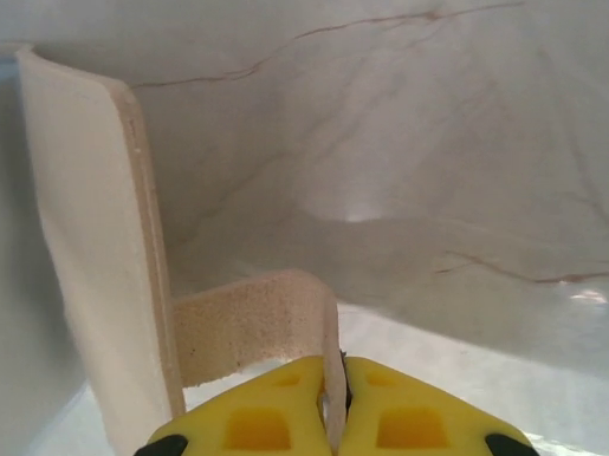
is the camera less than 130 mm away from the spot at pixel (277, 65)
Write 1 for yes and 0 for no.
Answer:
1
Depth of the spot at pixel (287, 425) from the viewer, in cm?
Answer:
I'd estimate 7 cm.
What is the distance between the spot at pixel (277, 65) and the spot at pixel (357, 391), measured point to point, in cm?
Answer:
~6 cm
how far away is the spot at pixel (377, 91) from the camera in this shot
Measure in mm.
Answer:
84 mm, roughly.
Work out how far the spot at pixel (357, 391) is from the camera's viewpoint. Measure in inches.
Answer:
That's 3 in.
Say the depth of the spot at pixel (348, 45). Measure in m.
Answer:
The camera is 0.08 m from the spot at pixel (348, 45).
